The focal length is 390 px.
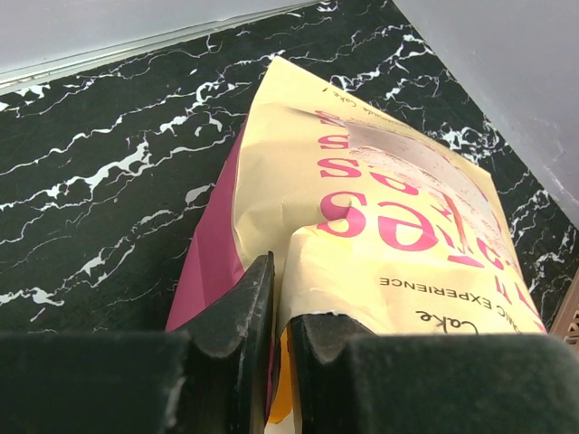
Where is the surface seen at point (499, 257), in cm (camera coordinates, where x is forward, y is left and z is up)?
(15.7, -8.4, -1.6)

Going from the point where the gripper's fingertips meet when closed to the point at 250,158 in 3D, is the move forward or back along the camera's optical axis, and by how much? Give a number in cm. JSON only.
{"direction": "forward", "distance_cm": 2.6}

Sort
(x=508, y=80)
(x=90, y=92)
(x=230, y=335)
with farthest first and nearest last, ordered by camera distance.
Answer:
(x=508, y=80) → (x=90, y=92) → (x=230, y=335)

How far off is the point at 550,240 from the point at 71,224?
1.773 ft

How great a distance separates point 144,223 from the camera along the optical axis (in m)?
0.313

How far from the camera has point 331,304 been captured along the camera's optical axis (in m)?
0.102

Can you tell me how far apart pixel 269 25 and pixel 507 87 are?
336 mm

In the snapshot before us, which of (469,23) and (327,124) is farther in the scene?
(469,23)

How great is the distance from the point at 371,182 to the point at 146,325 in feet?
0.690

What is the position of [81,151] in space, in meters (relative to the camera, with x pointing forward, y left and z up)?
(0.316, 0.170, 0.054)

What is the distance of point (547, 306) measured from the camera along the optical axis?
17.79 inches

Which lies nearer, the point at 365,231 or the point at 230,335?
the point at 230,335

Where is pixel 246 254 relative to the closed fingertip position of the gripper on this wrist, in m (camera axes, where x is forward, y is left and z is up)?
(0.002, 0.012, 0.006)

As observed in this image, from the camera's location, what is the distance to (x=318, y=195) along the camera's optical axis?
5.91 inches

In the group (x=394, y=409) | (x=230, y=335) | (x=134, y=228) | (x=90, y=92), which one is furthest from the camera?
(x=90, y=92)

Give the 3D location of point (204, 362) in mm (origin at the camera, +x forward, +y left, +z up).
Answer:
(40, 9, -15)

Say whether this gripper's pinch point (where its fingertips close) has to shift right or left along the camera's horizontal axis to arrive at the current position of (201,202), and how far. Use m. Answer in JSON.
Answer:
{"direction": "left", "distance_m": 0.072}

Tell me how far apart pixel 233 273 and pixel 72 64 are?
303mm

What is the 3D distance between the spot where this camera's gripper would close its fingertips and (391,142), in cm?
8.9

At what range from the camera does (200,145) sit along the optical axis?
14.13 inches

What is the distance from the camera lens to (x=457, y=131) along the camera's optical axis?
51.0 centimetres

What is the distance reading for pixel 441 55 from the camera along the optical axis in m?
0.560

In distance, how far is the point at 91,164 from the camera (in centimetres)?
31.5

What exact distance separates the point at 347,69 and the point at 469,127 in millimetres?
185

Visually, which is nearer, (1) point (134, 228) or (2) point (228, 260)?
(2) point (228, 260)

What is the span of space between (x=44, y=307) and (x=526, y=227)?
522 mm

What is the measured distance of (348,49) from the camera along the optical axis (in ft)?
1.606
